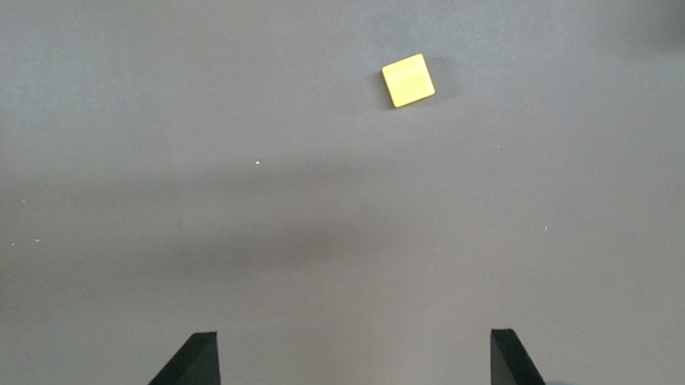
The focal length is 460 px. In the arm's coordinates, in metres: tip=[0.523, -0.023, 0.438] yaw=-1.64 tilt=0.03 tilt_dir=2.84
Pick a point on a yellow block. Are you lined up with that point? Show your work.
Yellow block: at (408, 78)
Going straight down, the gripper lands at: (376, 165)
Error right in the image ≈ 0.041 m
Error up in the image ≈ 0.109 m
Image right, in the arm's axes = (cos(yaw), sin(yaw)) = (cos(-1.64), sin(-1.64)) = (-0.069, -0.998)
Image up, in the arm's axes = (-sin(yaw), cos(yaw)) = (0.998, -0.069)
Move = error right * image right + error up * image up = 0.041 * (-0.069, -0.998) + 0.109 * (0.998, -0.069) = (0.106, -0.048) m
New position = tip + move = (0.523, -0.023) + (0.106, -0.048) = (0.629, -0.071) m
Distance to move = sqrt(0.106^2 + (-0.048)^2) = 0.116 m
Lined up (within 0.02 m)? 0.116 >= 0.02, so no
